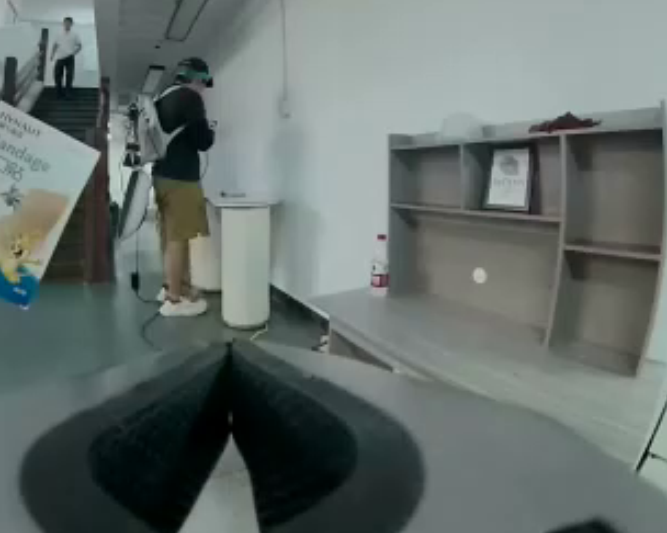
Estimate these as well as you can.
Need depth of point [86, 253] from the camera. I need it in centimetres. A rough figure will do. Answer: The camera is 243 cm from point [86, 253].
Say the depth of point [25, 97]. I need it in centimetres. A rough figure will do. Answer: About 243 cm.
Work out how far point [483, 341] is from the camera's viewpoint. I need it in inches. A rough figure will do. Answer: It's about 37 in away.
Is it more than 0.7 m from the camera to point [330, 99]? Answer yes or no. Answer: Yes.
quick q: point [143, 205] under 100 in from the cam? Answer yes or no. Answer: Yes.
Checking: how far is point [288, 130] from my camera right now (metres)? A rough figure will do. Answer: I'd say 1.99 m.
